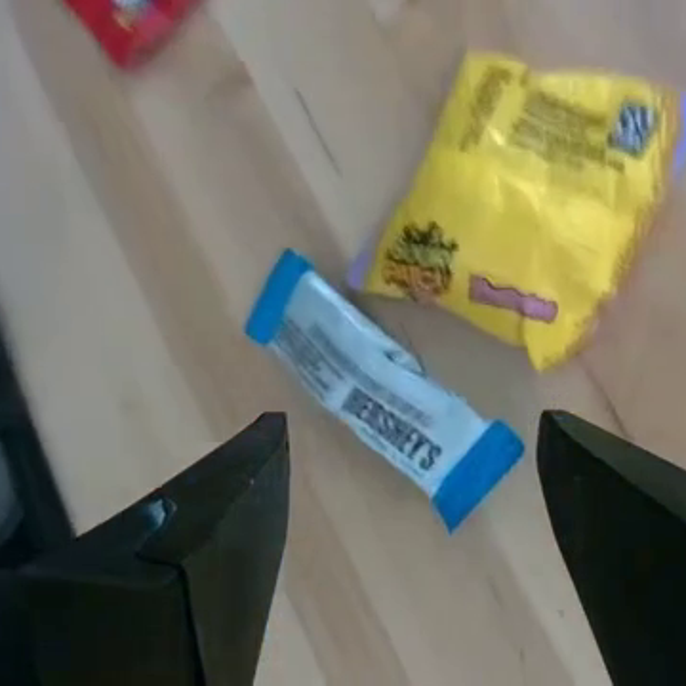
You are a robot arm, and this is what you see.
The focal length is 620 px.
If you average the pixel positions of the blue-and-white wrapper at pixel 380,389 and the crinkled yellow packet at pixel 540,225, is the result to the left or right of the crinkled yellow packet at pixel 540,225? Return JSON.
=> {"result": "left"}
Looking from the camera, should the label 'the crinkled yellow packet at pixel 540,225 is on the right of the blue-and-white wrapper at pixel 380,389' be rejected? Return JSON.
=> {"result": "no"}
